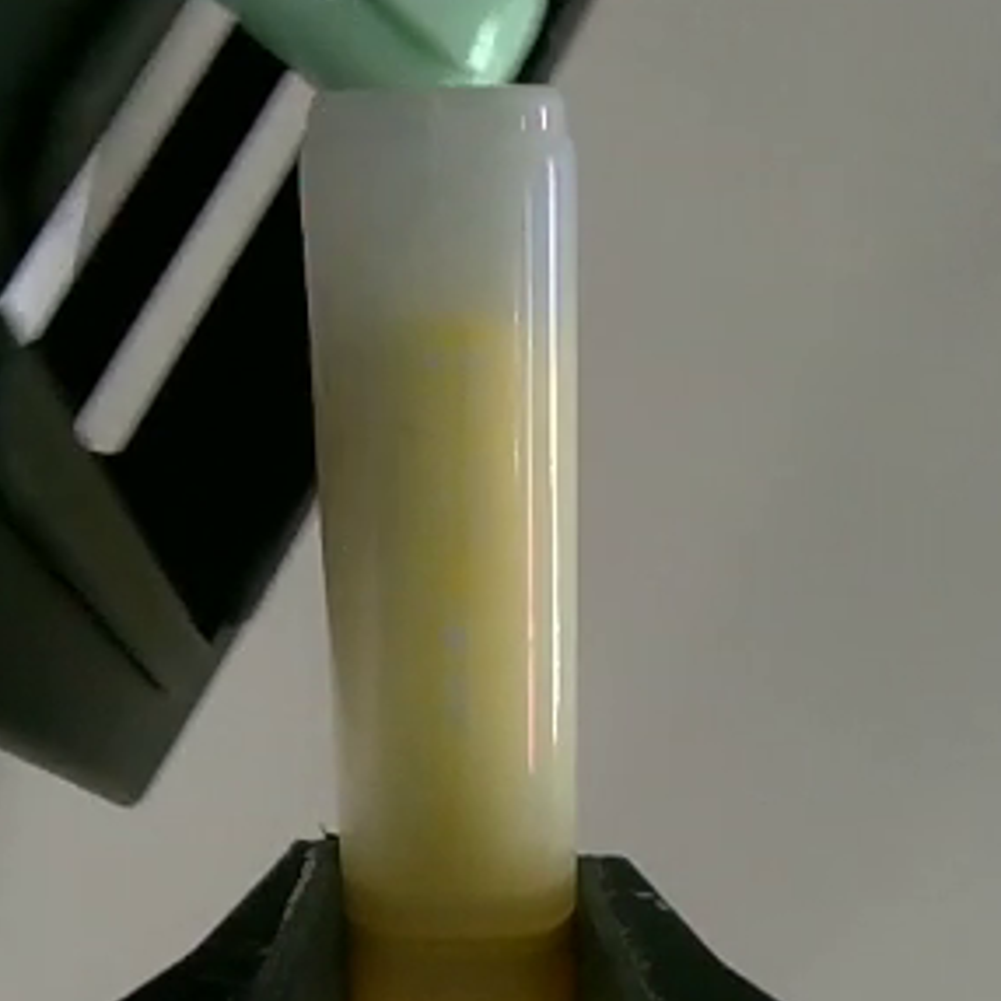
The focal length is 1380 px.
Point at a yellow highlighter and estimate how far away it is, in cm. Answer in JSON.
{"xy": [439, 194], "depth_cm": 11.6}
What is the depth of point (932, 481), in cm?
34.3
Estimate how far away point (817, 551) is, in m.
0.360
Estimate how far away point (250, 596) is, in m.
0.135
